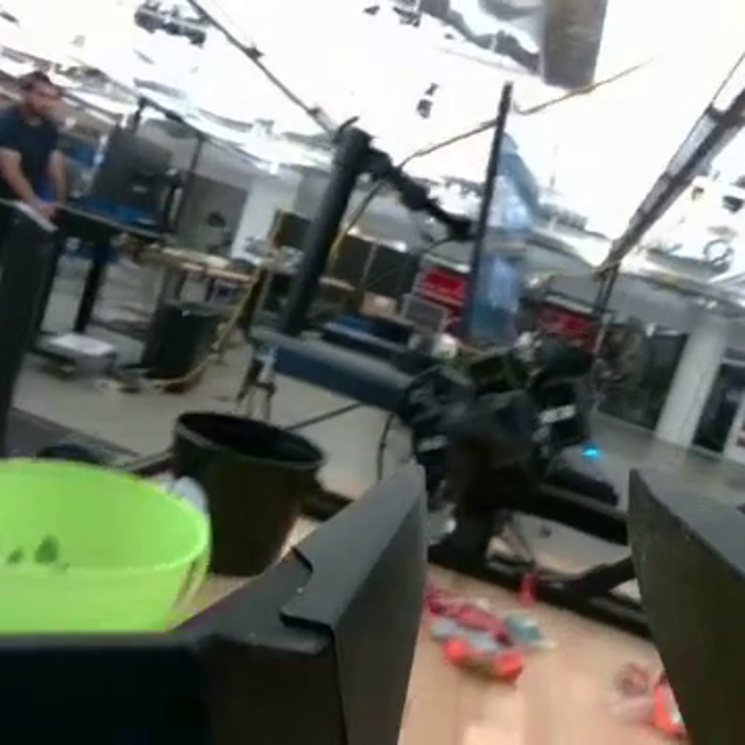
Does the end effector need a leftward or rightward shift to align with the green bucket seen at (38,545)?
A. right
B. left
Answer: B.
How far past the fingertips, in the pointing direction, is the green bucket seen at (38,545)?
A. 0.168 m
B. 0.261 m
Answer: B.
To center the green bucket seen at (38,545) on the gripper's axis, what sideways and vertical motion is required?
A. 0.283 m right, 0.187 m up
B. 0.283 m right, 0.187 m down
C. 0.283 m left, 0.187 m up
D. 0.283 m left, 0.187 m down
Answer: D.
